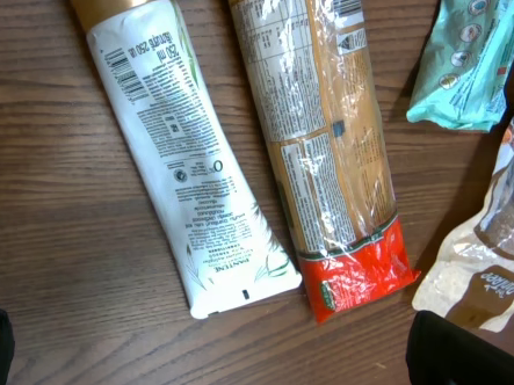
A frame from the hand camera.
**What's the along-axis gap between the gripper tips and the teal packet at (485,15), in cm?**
21.9 centimetres from the fingertips.

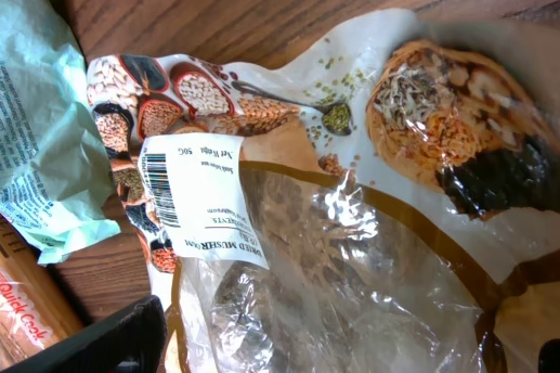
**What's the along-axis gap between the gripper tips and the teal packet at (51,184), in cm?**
5.0 centimetres from the fingertips.

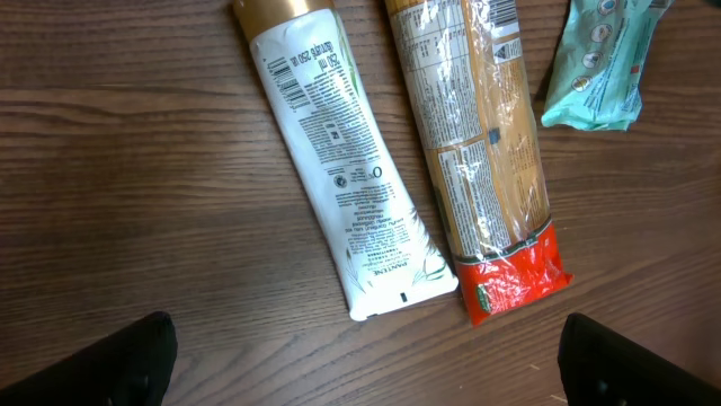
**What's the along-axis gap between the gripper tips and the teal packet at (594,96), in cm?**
19.8 centimetres from the fingertips.

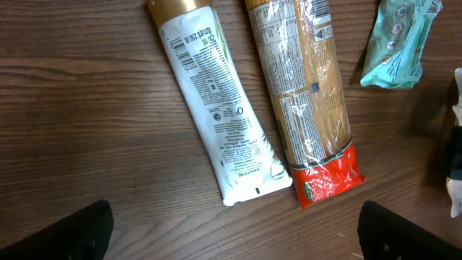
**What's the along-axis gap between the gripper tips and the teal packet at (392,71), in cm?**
20.0 centimetres from the fingertips.

